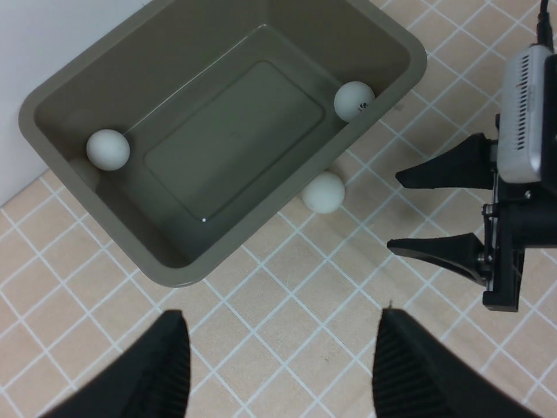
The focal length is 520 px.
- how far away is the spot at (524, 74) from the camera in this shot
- Looking through the camera, the spot at (524, 74) is about 12.4 inches away.
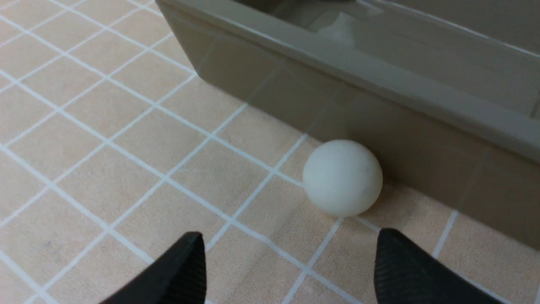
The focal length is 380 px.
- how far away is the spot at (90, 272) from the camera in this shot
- Looking through the camera, the spot at (90, 272) is about 7.1 inches away.
